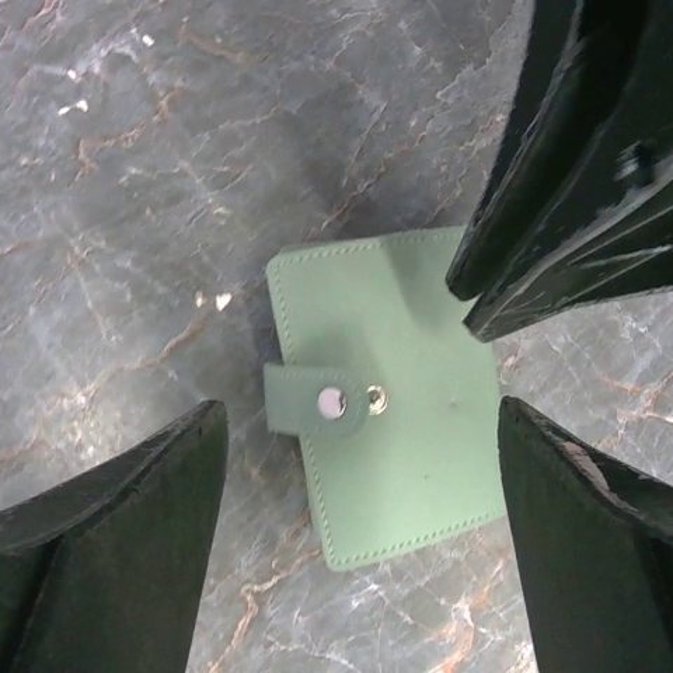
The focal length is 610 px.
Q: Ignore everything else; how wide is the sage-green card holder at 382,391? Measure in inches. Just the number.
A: 3.1
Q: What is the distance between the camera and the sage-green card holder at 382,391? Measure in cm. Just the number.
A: 19.7
